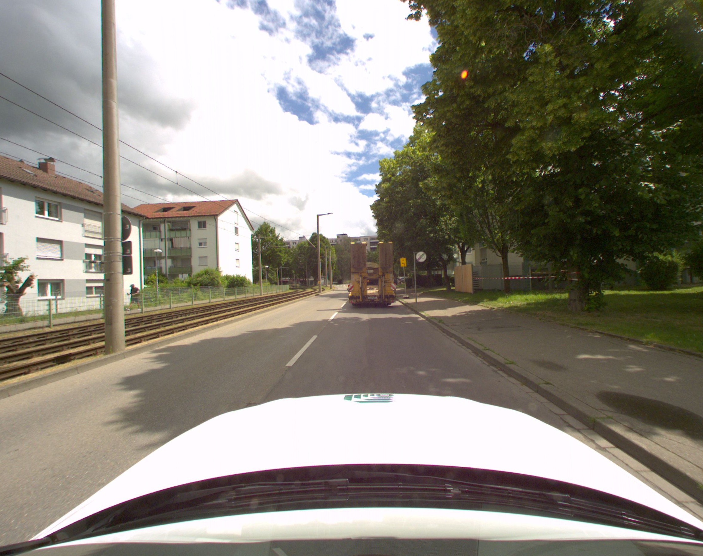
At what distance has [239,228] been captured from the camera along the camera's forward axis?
5475 centimetres

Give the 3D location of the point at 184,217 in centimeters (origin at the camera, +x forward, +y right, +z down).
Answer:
(4720, -2489, -889)

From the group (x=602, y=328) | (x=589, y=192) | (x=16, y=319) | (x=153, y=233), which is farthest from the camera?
(x=153, y=233)

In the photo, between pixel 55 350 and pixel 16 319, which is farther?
pixel 16 319

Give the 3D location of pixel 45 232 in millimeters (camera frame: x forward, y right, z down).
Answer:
(22006, -20961, -3050)

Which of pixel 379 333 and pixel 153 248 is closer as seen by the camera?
pixel 379 333

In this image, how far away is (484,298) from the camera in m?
15.9

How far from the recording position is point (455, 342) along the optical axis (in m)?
7.10

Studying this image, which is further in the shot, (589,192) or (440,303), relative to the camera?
(440,303)

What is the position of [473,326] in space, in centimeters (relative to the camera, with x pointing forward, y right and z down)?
(860, 350, 138)

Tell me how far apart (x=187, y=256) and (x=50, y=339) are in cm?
4251

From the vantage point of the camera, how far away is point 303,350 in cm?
681

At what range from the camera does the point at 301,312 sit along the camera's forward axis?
15.4 m

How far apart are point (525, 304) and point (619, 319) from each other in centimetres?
438

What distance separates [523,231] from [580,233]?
1.65m

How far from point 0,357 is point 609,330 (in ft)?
44.7

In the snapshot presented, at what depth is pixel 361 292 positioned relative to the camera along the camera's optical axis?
52.6ft

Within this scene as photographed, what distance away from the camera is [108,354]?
23.6 feet

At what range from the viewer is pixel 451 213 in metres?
23.6

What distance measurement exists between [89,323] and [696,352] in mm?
19974

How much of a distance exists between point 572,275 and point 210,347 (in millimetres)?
10643

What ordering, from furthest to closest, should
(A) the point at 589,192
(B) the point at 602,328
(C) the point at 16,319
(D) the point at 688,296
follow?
(C) the point at 16,319
(D) the point at 688,296
(A) the point at 589,192
(B) the point at 602,328

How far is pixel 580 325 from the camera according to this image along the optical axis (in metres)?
7.39
